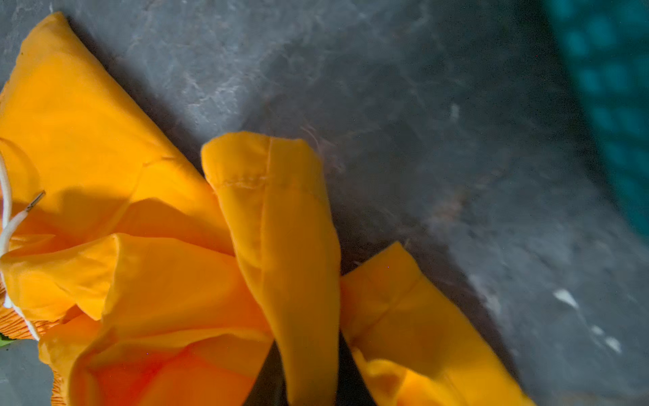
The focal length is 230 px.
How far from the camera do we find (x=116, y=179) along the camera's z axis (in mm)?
160

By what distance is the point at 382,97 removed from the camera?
10.1 centimetres

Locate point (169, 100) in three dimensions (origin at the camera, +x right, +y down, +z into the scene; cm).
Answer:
(-8.8, -5.9, 14.1)

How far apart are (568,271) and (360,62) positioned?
0.118m

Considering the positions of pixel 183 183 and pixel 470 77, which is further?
pixel 183 183

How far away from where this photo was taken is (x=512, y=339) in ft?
0.349

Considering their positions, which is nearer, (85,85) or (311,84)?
(311,84)

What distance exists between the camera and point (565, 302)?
96mm

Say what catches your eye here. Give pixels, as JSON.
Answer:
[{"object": "teal basket", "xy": [611, 88]}]

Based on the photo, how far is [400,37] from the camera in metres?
0.093

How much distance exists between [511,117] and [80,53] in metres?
0.246

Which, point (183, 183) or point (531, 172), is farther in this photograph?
point (183, 183)

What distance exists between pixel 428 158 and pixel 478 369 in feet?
0.297

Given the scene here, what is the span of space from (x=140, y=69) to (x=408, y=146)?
166 millimetres

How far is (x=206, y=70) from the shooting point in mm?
128

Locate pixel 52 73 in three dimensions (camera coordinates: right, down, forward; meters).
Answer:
(-0.175, -0.083, 0.154)

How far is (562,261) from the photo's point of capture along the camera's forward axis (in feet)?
0.304

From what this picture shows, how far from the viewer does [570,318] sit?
0.096 metres
